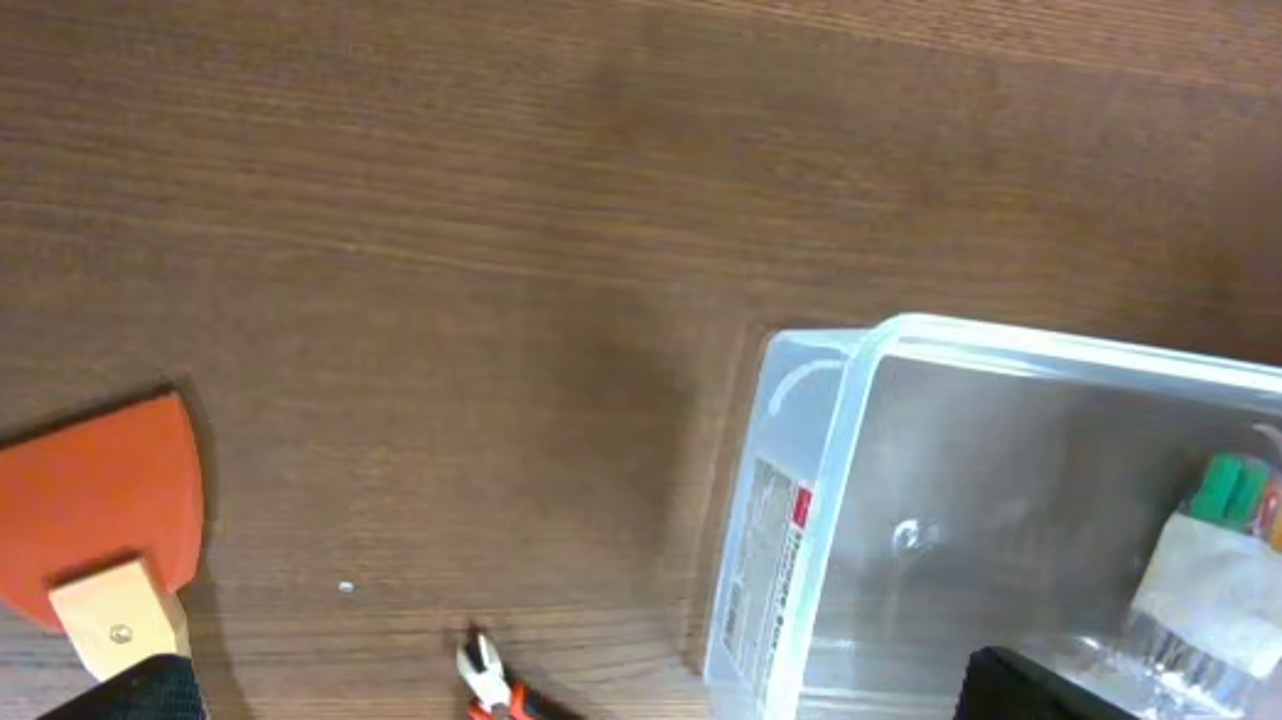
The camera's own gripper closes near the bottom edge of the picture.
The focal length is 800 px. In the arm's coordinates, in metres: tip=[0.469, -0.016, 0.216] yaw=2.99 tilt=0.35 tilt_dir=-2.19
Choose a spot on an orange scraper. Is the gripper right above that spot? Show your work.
Orange scraper: pixel (62, 517)
Going straight down, the gripper lands at: (490, 415)
Gap right in the picture ≈ -0.157 m
Gap up in the picture ≈ -0.034 m
Picture right, in the arm's axes = (cos(yaw), sin(yaw)) = (cos(2.99), sin(2.99)) = (-0.989, 0.151)
Picture up, in the arm's axes = (-sin(yaw), cos(yaw)) = (-0.151, -0.989)
Move = gap right × picture right + gap up × picture up = -0.157 × (-0.989, 0.151) + (-0.034) × (-0.151, -0.989) = (0.160, 0.010) m
Goal = tip + move = (0.469, -0.016) + (0.160, 0.010) = (0.629, -0.006) m
Length of the move = √(0.160² + 0.010²) = 0.160 m
Lined up (within 0.02 m)? 0.160 ≥ 0.02, so no
